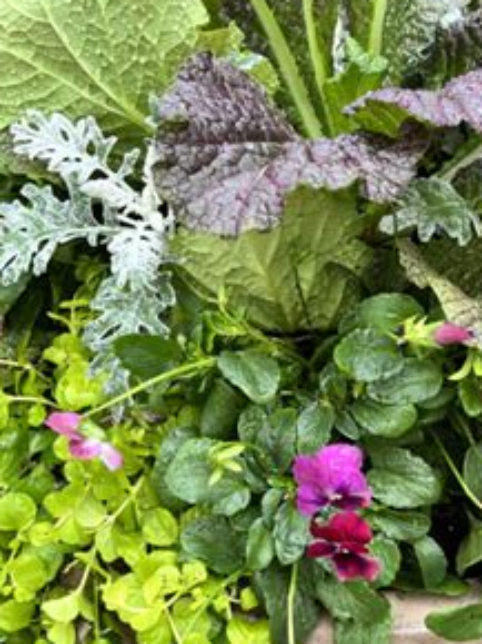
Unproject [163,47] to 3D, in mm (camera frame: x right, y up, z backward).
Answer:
(-57, 204, -890)

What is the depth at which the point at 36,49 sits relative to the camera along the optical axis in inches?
35.9

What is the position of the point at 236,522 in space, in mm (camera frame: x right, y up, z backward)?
(-3, -136, -809)

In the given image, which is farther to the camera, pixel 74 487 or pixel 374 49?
pixel 374 49

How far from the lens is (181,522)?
84 centimetres

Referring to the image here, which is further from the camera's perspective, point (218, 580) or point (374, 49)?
point (374, 49)

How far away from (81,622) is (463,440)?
0.30 m

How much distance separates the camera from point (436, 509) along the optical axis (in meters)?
0.89

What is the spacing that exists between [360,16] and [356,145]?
251 millimetres

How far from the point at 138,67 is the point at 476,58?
0.26 meters

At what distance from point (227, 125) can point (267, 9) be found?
0.28 m

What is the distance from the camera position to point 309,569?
789 millimetres

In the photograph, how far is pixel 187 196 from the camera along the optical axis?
0.75 m

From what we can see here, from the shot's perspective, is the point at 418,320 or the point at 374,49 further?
the point at 374,49

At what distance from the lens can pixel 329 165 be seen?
771 mm

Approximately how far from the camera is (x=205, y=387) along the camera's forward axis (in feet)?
2.82

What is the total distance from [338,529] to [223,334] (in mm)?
186

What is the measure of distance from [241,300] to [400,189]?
0.58 ft

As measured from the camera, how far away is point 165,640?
773 millimetres

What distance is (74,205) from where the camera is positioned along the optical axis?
0.91m

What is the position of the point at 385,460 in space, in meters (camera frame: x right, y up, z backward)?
(0.10, -0.10, -0.82)
